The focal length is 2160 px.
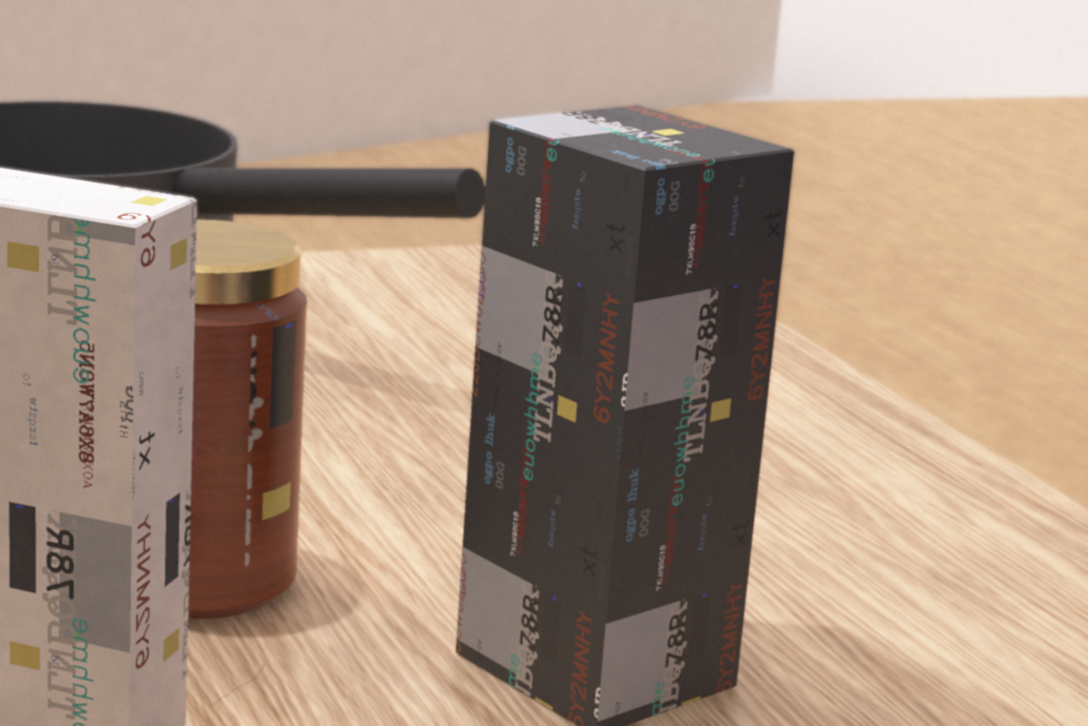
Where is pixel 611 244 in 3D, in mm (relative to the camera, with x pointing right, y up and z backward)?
(21, 37, -667)

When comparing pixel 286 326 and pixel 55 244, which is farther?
pixel 286 326

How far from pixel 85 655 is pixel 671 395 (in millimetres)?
199

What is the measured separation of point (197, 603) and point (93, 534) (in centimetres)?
12.9

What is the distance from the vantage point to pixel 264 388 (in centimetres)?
75.1

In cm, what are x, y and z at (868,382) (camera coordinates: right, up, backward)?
(16.4, -1.0, -109.2)

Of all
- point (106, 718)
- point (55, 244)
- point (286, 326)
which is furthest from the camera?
point (286, 326)

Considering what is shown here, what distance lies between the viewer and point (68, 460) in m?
0.638

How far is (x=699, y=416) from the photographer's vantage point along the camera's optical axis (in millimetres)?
699

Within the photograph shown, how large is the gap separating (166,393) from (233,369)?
3.84 inches

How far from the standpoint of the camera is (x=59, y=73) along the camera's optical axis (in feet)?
14.715

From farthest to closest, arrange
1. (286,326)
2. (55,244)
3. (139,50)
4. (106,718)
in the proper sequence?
(139,50) > (286,326) > (106,718) > (55,244)

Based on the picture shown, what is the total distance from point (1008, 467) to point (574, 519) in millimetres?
350

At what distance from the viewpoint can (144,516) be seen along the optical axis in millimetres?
644

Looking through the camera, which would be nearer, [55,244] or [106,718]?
[55,244]

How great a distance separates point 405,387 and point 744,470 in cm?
34.1

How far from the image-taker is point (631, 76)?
5.710 metres

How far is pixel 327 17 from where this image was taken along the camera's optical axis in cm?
494.1

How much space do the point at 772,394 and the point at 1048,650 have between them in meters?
0.289

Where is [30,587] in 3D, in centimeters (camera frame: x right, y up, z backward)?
(-15.6, -6.8, -65.5)

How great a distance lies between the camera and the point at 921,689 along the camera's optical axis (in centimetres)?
76.1

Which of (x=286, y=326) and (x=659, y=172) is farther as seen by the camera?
(x=286, y=326)

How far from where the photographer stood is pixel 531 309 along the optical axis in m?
0.701
